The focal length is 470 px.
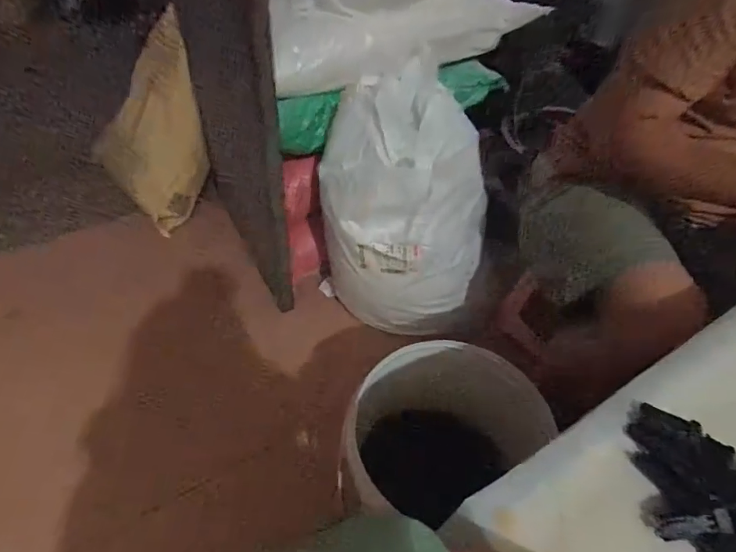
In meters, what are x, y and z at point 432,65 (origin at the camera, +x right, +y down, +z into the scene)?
(0.134, -0.433, 0.959)

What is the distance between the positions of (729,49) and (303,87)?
0.640 m

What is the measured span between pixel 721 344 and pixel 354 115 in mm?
674

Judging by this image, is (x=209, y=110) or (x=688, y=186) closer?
(x=688, y=186)

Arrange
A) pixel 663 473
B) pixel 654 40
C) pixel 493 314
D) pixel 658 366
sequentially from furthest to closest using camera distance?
pixel 493 314 → pixel 654 40 → pixel 658 366 → pixel 663 473

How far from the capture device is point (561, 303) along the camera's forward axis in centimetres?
81.3

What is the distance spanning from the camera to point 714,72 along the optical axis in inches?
23.98

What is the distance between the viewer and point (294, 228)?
1.188 m

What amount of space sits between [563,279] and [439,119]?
0.420 metres

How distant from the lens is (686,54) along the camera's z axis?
2.035 ft

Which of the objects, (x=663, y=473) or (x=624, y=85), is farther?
(x=624, y=85)

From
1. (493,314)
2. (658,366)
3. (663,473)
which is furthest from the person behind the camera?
(493,314)

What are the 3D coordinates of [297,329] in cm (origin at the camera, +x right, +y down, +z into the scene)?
(-20.9, 15.9, 137.4)

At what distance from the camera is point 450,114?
990mm

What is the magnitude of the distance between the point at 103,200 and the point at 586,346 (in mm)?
1135

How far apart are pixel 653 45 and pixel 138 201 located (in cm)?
115.4

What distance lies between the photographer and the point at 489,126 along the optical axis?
1.282 m

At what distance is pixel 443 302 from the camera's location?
3.373 feet

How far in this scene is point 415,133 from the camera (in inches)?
37.72

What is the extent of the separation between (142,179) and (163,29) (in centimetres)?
36.4

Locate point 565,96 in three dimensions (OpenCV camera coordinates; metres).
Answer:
(0.493, -0.448, 1.159)

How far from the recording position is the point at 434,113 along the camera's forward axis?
0.977 m

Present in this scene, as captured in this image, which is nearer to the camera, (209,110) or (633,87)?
(633,87)
